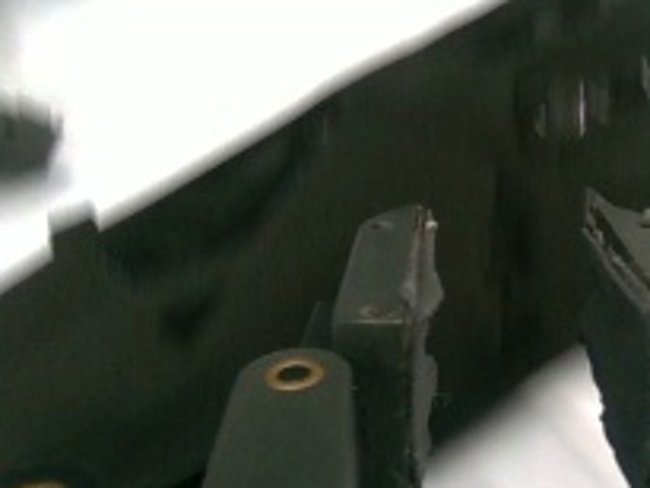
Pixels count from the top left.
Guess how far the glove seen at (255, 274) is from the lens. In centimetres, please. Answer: The glove seen at (255, 274) sits about 15.0cm away.
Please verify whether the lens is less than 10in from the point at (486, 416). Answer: Yep.
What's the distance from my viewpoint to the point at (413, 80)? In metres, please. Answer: Roughly 0.176m from the viewpoint.
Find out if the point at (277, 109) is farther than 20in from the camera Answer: Nope.
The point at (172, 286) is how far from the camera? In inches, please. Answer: Close to 6.0in.
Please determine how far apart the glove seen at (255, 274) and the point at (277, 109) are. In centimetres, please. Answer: roughly 6.1cm
